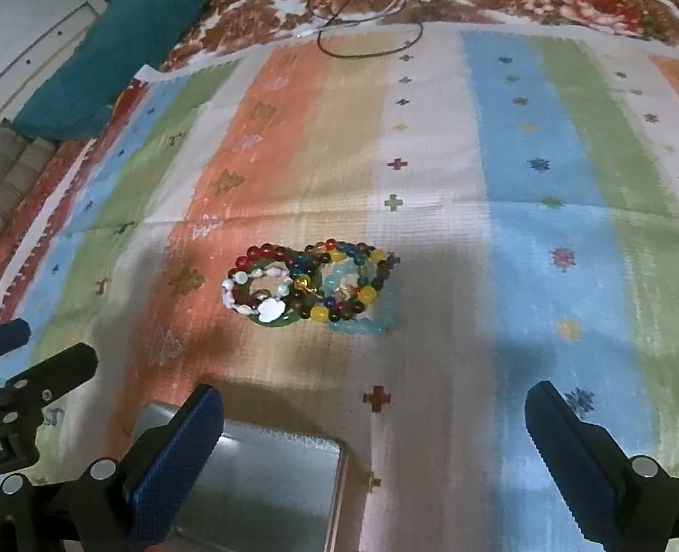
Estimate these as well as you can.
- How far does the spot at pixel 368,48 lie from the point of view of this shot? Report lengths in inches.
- ~20.2in
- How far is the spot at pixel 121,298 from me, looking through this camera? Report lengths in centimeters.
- ~35.7cm
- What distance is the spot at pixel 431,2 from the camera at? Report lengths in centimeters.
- ~57.6cm
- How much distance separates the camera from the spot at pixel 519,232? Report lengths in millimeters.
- ~287mm
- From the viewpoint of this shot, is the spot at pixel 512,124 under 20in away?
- yep
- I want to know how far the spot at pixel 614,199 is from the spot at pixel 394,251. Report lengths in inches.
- ~8.5in
